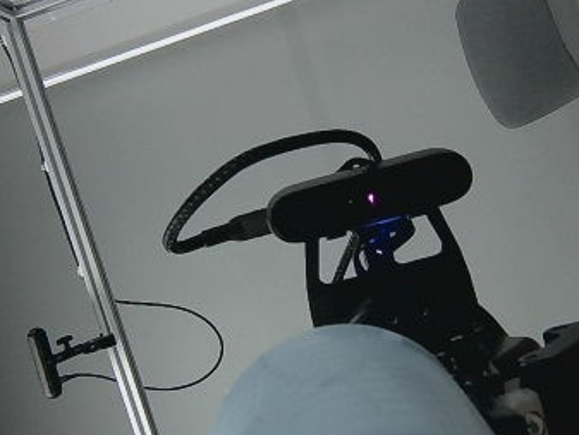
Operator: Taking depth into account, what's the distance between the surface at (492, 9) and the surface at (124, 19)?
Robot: That's roughly 1.11 m.
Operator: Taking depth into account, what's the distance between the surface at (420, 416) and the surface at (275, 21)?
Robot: That's roughly 2.31 m.
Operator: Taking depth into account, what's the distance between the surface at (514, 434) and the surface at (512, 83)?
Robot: That's roughly 1.98 m.
